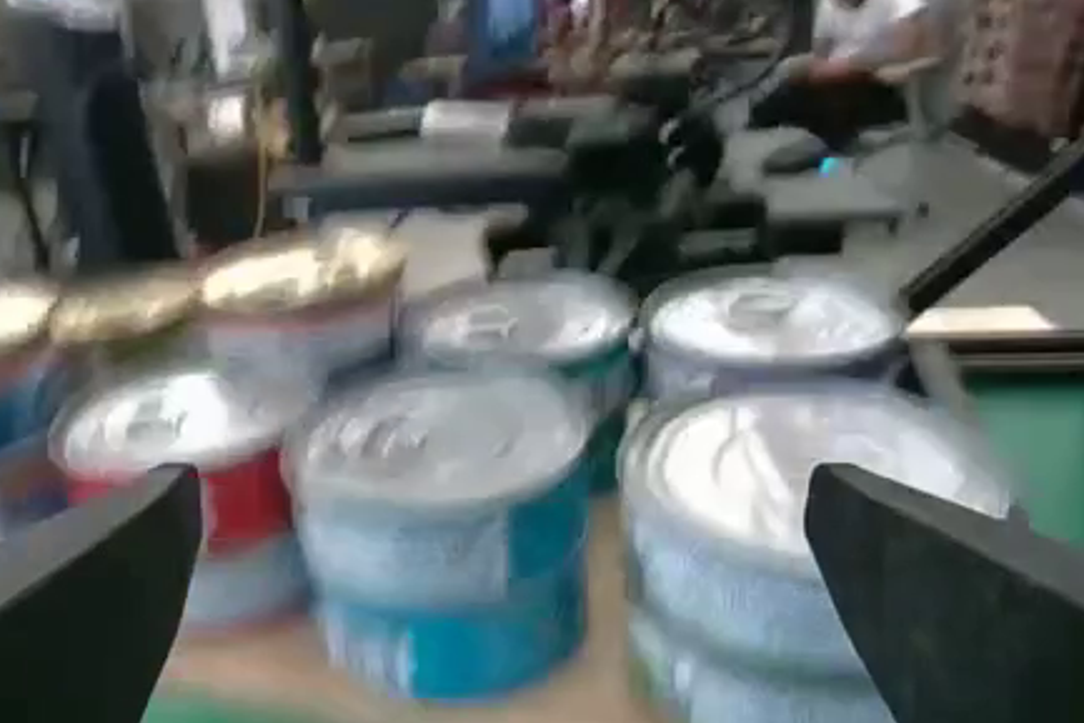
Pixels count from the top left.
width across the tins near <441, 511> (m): 0.078
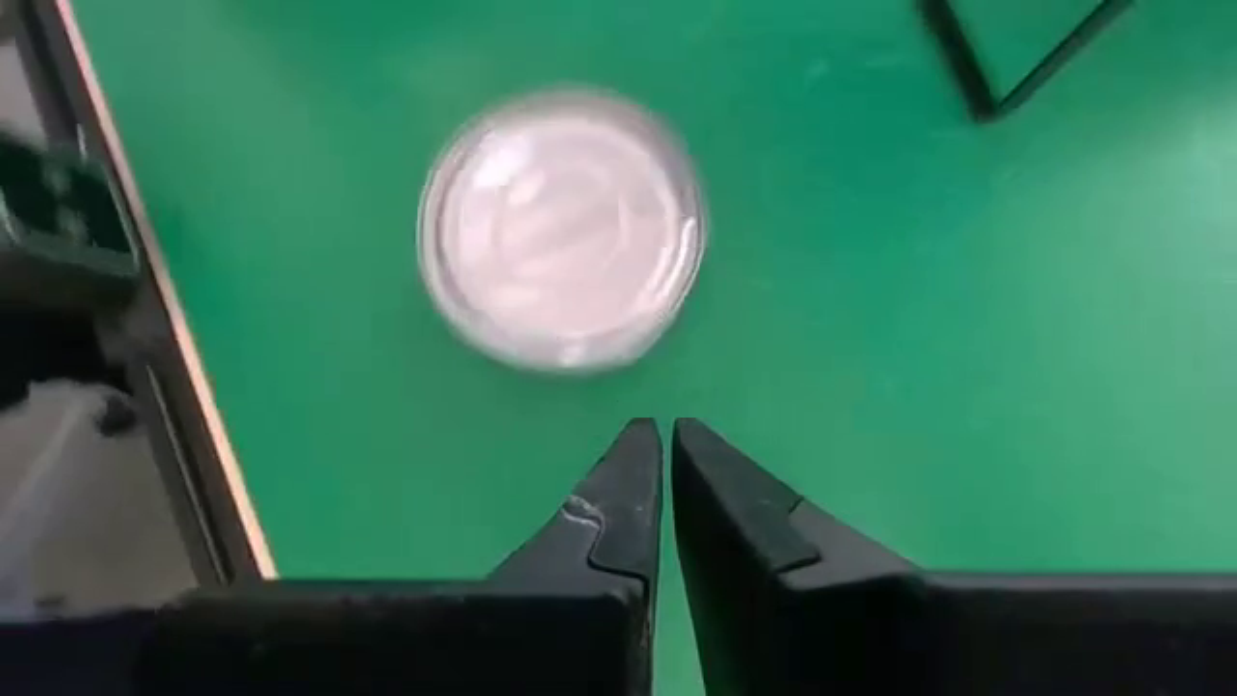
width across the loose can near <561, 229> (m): 0.102
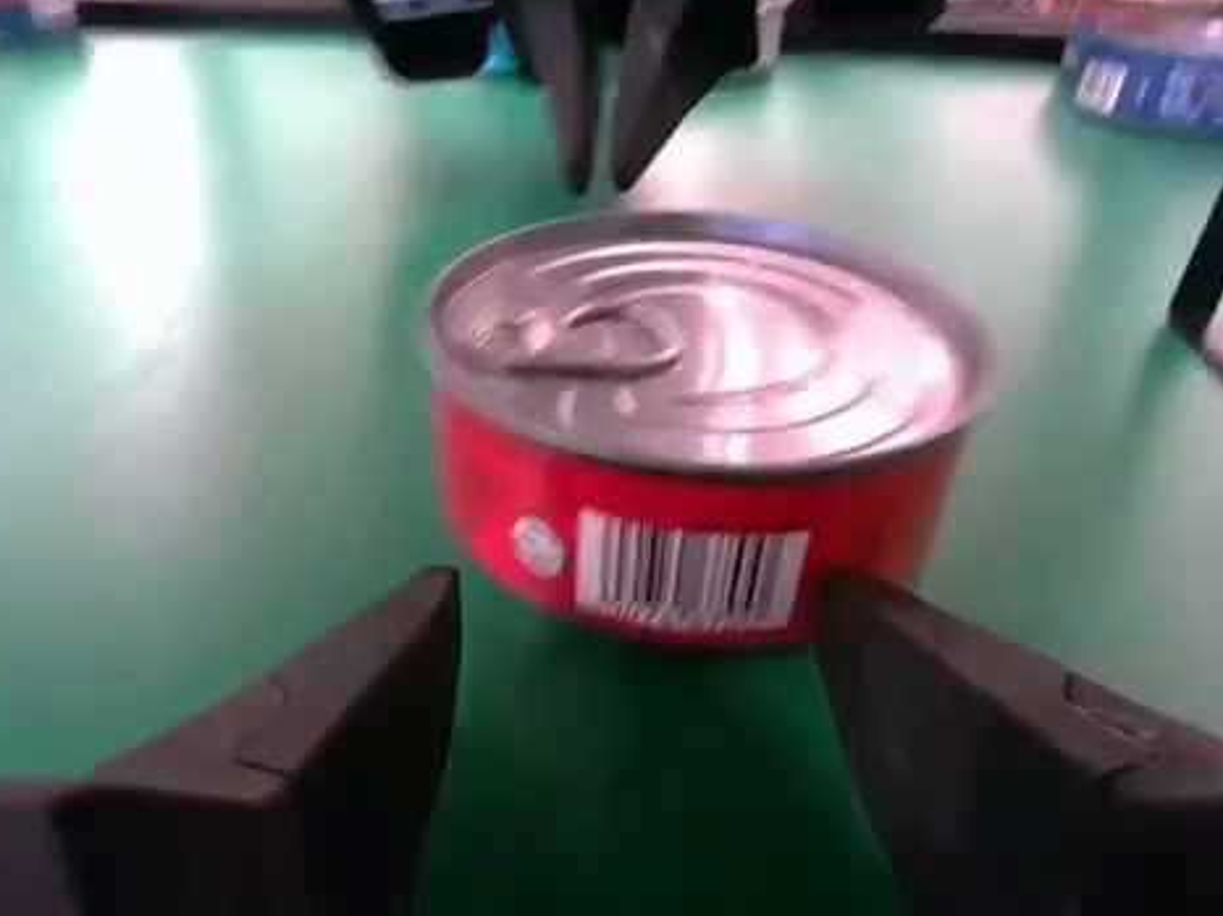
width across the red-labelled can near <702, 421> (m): 0.067
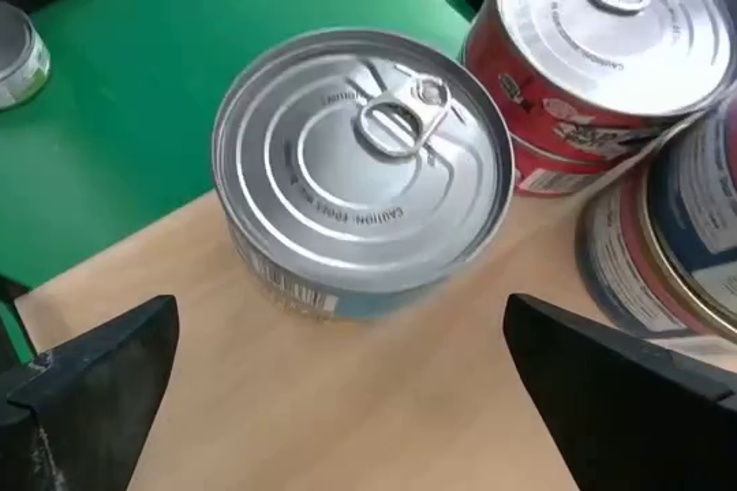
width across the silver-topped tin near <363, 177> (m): 0.087
